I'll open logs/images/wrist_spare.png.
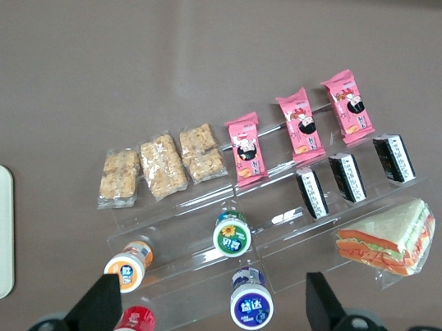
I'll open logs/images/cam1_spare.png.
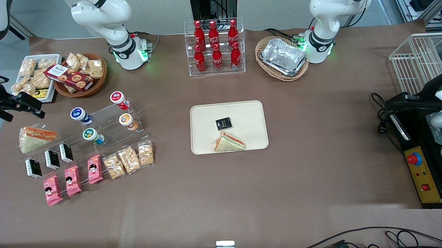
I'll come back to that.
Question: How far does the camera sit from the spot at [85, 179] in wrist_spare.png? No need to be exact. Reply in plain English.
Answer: The estimated depth of the spot at [85, 179] in wrist_spare.png from the camera is 63 cm.

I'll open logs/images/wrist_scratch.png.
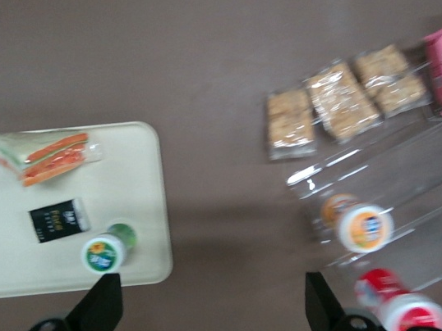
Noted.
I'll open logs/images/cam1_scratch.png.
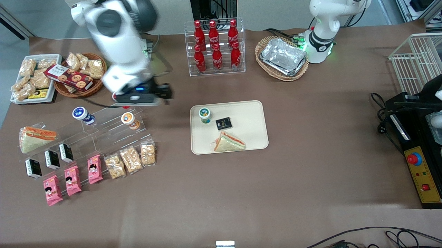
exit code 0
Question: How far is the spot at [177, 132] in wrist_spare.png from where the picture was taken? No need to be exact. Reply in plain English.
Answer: Measured from the camera, the spot at [177, 132] in wrist_spare.png is 62 cm away.

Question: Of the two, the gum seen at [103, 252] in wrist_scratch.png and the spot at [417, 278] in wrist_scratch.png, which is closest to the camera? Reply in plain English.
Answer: Of the gum seen at [103, 252] in wrist_scratch.png and the spot at [417, 278] in wrist_scratch.png, the one in front from the camera's view is the gum seen at [103, 252] in wrist_scratch.png.

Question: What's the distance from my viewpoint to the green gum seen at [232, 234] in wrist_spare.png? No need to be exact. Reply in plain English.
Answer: Measured from the camera, the green gum seen at [232, 234] in wrist_spare.png is 46 cm away.

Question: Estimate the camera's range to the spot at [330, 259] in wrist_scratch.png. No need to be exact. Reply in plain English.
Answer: The camera is separated from the spot at [330, 259] in wrist_scratch.png by 52 cm.

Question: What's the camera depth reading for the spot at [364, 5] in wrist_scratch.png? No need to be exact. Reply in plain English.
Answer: Relative to the camera, the spot at [364, 5] in wrist_scratch.png sits at a depth of 49 cm.

